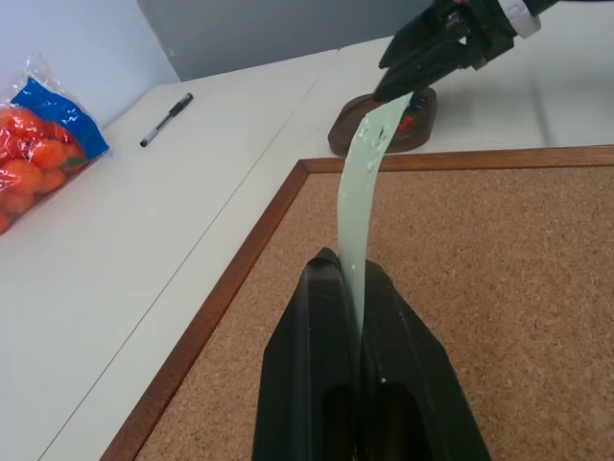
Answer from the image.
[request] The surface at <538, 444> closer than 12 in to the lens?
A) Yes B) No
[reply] A) Yes
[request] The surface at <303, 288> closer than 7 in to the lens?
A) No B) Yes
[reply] B) Yes
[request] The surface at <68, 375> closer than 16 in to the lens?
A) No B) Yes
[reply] B) Yes
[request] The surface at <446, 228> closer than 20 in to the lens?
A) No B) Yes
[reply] B) Yes
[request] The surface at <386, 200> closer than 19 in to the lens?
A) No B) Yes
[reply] B) Yes
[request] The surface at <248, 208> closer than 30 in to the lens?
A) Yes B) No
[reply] A) Yes
